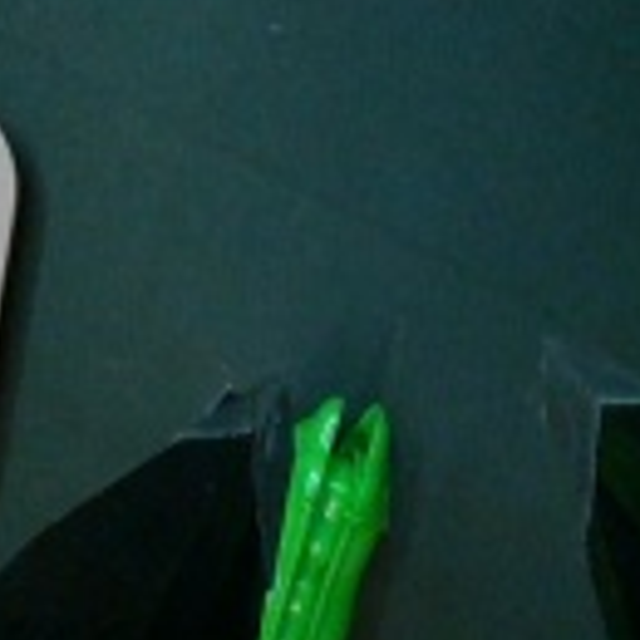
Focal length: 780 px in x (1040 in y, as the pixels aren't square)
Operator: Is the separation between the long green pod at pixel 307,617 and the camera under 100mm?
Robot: No.
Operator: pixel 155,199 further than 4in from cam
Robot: Yes.
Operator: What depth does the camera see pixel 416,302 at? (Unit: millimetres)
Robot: 238mm.
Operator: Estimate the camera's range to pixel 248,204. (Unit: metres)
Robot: 0.241m.
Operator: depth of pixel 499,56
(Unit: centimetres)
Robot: 23.6cm.
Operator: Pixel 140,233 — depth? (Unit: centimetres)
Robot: 24.3cm.
